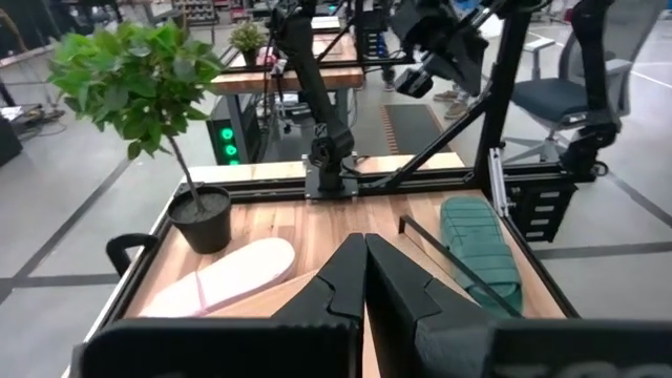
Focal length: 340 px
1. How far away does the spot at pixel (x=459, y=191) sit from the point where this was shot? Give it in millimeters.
824 millimeters.
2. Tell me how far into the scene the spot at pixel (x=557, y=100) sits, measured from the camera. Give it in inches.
82.9 inches.
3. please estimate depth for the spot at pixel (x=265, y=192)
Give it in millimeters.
833 millimeters.
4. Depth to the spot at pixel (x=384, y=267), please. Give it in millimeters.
81 millimeters.
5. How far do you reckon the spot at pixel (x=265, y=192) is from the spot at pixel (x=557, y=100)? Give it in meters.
2.082 meters.
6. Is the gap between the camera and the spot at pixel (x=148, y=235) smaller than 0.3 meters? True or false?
False.
